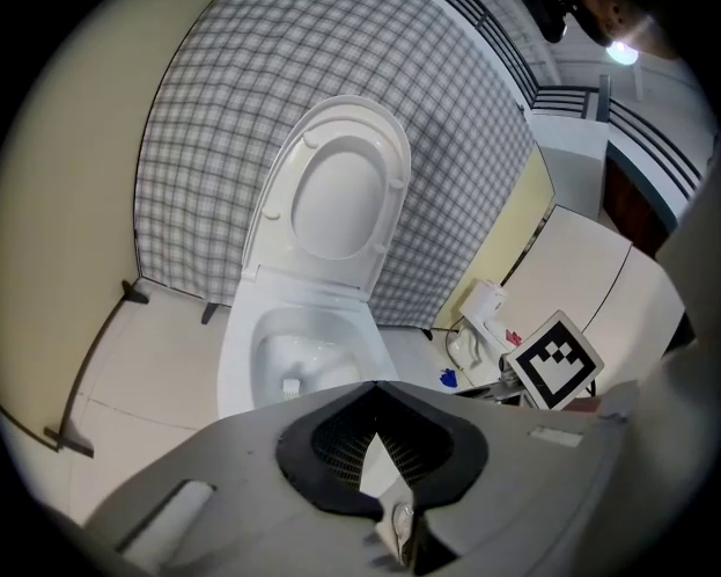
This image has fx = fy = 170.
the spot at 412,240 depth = 34.3 in
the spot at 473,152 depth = 26.3 in
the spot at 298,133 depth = 12.1 in
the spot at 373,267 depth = 21.0 in
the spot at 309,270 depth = 18.2 in
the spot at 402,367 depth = 38.3 in
